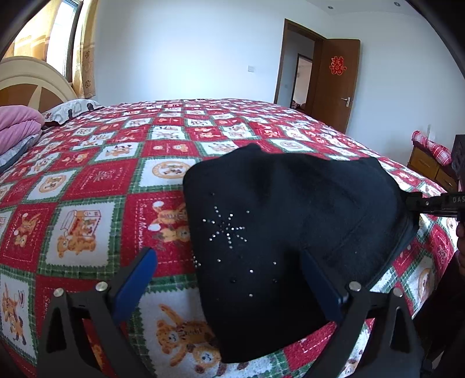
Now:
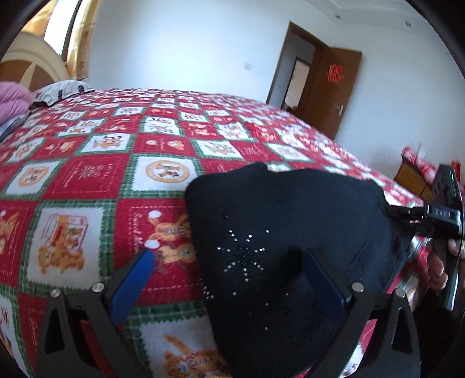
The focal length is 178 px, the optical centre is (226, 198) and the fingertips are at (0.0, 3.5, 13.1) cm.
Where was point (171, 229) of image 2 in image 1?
[172, 215]
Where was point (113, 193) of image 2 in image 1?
[123, 190]
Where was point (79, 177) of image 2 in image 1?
[94, 180]
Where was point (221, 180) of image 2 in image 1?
[212, 166]
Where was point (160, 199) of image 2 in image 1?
[164, 192]
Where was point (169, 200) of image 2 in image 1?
[171, 192]
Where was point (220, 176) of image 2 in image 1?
[210, 163]
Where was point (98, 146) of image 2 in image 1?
[110, 155]
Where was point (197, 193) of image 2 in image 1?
[190, 179]
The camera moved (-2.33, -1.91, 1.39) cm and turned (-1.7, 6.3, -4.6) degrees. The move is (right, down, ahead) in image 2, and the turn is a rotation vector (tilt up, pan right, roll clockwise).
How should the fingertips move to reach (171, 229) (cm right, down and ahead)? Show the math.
Same point in image 1: (172, 215)
Lens distortion: small
With the camera's turn undone = (172, 215) rotated by (1.7, -6.3, 4.6) degrees = (149, 205)
Parallax in y = 205 − 229 = -24 px
Pixels from centre = 205 − 198 = 7 px
Depth = (focal length × move down − pixels from centre × move ahead) / parallax = (178 × (-1.91) − 7 × 1.39) / (-24) = (-339.98 − 9.73) / (-24) = -349.71 / (-24) = 14.6 cm
Right of the camera ≈ -4.7 cm
Down from the camera ≈ 2.7 cm
From the fingertips = (right, down, depth) − fingertips = (-4.7, 2.7, 14.6) − (0.0, 3.5, 13.1) = (-4.7, -0.8, 1.5) cm
Would closing now pinch that exact spot? no
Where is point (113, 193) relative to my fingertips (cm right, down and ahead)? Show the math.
Same point in image 1: (123, 190)
Lens distortion: too large to triangulate
Depth by eye ≈ 14.7 cm
Right of the camera ≈ -11.0 cm
Down from the camera ≈ -0.5 cm
From the fingertips = (right, down, depth) − fingertips = (-11.0, -0.5, 14.7) − (0.0, 3.5, 13.1) = (-11.0, -4.0, 1.6) cm
Would closing now pinch that exact spot? no
